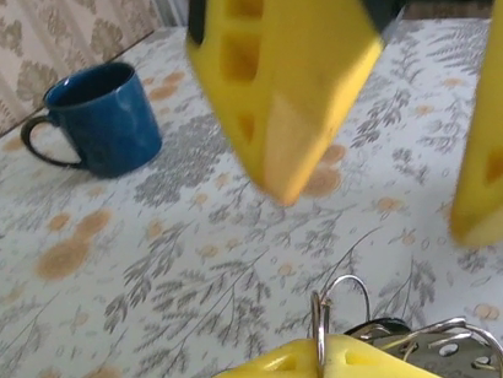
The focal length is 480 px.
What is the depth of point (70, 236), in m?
0.414
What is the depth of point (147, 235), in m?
0.395
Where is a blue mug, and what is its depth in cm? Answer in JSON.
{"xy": [101, 107], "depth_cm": 42.1}
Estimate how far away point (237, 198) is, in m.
0.411
